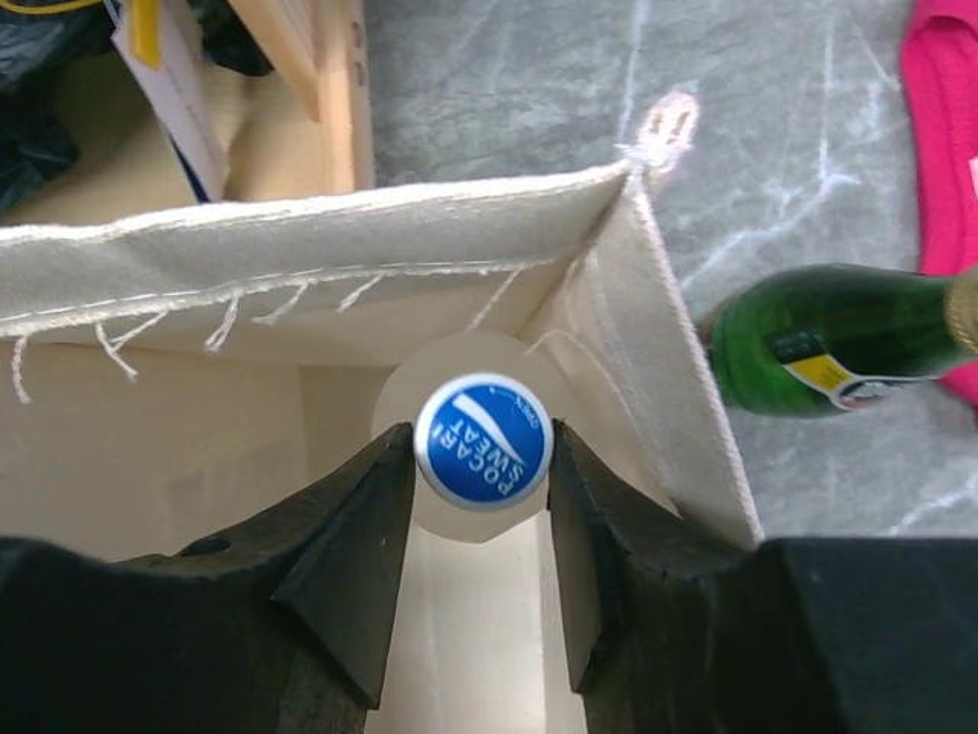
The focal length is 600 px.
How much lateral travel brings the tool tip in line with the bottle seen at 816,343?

Right: 121 millimeters.

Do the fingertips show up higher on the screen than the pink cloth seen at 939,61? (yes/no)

No.

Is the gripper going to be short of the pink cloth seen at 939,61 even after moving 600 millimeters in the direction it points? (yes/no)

No.

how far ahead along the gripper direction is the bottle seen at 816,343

Approx. 66 millimeters.

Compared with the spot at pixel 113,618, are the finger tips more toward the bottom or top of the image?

Top.

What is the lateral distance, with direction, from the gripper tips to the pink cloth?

Right: 246 millimeters.

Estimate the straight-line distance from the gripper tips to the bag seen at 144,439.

Approx. 99 millimeters.

